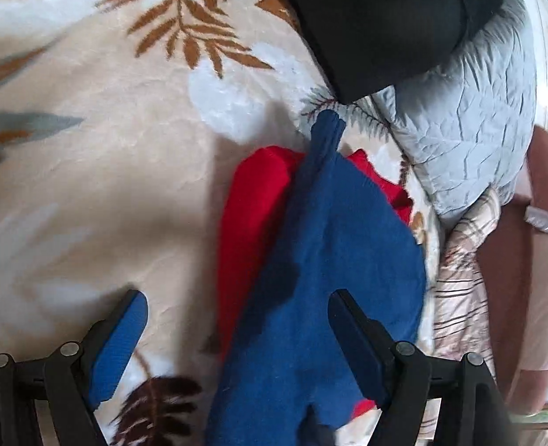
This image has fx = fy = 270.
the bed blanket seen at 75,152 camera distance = 8.4 cm
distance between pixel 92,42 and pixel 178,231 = 10.3 cm
